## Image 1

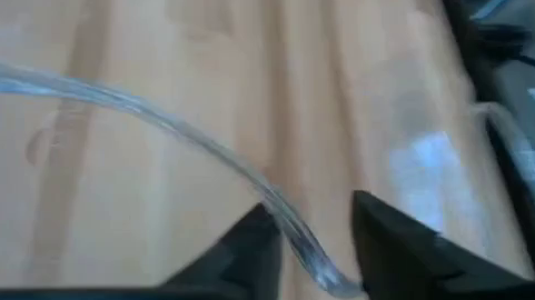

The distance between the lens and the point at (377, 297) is 3.3 in.
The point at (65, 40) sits 7.4 in from the camera.
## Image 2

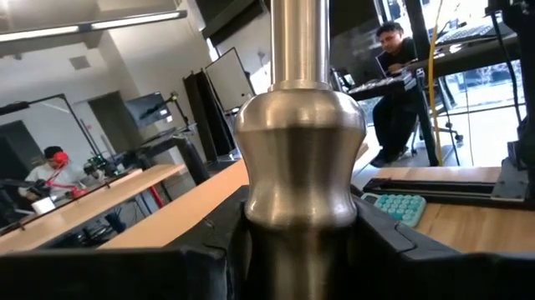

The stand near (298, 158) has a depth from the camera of 2.8 in.
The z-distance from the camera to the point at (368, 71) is 88.7 in.
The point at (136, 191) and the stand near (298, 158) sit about 86.0 in from each other.
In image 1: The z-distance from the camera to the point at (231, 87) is 8.5 in.
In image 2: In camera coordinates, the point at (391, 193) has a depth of 28.0 in.
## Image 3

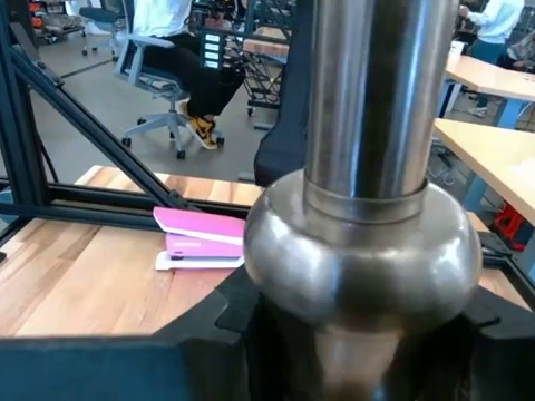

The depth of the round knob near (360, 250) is 2.4 in.
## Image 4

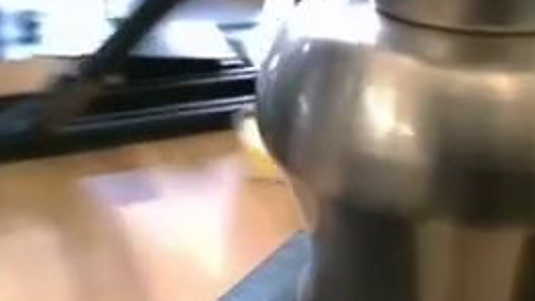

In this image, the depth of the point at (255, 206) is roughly 21.1 in.
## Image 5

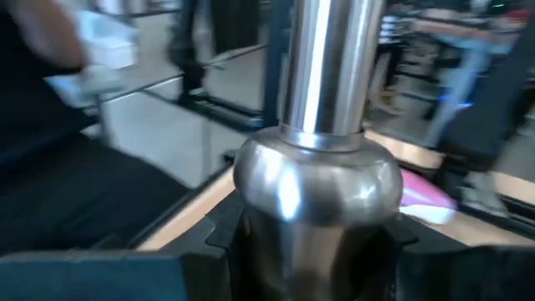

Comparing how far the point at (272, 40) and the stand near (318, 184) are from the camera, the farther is the point at (272, 40).
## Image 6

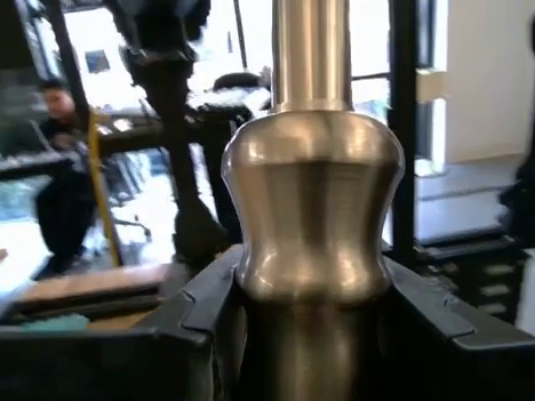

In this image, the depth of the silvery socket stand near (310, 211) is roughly 2.9 in.
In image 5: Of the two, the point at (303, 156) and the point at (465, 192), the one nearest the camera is the point at (303, 156).
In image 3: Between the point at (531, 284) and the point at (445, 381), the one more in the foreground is the point at (445, 381).
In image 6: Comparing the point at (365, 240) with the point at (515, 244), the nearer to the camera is the point at (365, 240).
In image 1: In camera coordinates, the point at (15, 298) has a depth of 1.4 in.
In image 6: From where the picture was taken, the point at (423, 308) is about 2.8 in away.
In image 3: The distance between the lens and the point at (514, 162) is 31.6 in.
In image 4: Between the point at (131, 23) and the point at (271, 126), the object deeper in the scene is the point at (131, 23).
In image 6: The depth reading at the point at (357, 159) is 2.8 in.
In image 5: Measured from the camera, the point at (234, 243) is 2.5 in away.
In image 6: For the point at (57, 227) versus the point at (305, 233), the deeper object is the point at (57, 227).
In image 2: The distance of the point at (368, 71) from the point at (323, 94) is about 95.2 in.
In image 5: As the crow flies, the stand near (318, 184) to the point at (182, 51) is 20.3 in.
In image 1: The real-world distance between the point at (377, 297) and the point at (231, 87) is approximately 6.2 in.
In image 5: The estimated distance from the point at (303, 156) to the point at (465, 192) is 20.7 in.
